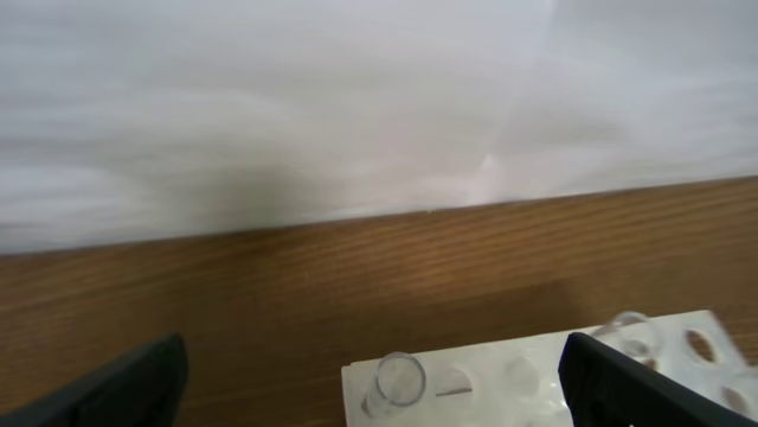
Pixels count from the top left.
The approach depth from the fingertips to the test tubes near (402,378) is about 4.3 centimetres.
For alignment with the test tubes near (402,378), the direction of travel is right.
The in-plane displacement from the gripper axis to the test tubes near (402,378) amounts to 1.1 centimetres right and 5.8 centimetres down.
